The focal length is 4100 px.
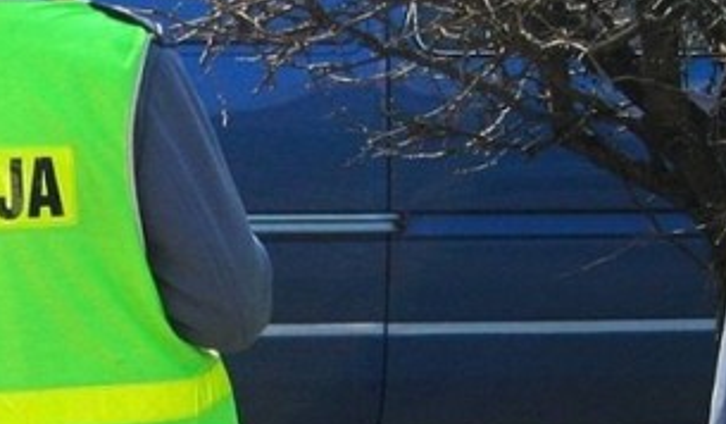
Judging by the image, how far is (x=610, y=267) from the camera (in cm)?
1372

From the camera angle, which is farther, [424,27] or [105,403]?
[424,27]

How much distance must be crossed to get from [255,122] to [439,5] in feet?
20.0

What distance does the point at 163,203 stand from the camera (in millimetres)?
4877

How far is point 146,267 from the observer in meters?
4.91

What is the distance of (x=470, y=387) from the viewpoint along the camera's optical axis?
13677 millimetres

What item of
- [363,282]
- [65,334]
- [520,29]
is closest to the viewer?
[65,334]

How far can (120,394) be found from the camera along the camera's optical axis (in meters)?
4.89

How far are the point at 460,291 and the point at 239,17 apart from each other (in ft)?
20.4

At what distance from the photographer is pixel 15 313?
4.84 metres

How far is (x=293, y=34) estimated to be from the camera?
24.5 feet

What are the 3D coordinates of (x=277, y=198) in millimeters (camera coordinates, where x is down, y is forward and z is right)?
(-43, 13332, -279)

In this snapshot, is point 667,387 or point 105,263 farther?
point 667,387

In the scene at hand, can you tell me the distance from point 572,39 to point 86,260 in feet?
7.34

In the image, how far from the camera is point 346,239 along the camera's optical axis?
44.1 ft

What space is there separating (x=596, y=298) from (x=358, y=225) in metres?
0.91

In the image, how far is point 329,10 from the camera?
749cm

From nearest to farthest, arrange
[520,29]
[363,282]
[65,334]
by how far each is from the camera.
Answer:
[65,334], [520,29], [363,282]

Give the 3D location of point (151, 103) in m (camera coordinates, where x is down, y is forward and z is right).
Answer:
(-0.13, 4.91, -0.25)

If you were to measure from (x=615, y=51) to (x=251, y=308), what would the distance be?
2.46 metres

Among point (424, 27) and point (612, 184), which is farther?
point (612, 184)

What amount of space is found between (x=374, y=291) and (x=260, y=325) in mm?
8480

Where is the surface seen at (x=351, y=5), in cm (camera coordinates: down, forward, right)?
(-38, 749, -2)
